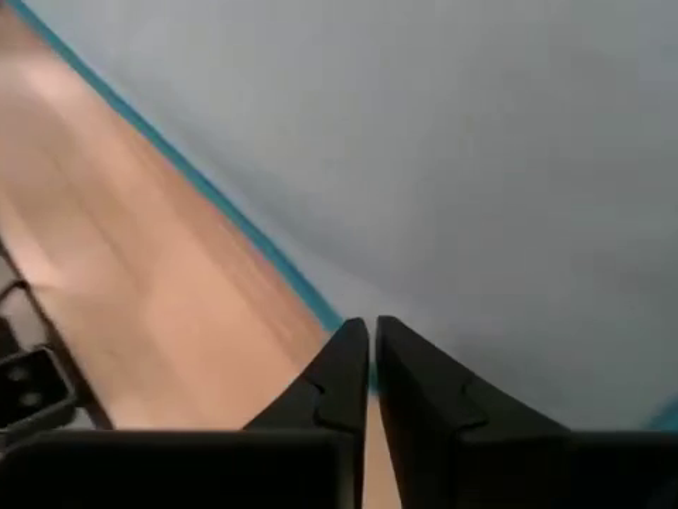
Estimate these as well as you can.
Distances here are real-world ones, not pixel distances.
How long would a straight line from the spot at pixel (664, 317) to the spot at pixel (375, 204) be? approximately 6.8 centimetres
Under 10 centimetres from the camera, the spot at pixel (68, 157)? no
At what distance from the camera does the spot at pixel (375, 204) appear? approximately 12.3 centimetres
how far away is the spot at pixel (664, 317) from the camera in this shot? approximately 8.7 centimetres
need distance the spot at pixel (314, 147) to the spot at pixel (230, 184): approximately 4.0 centimetres
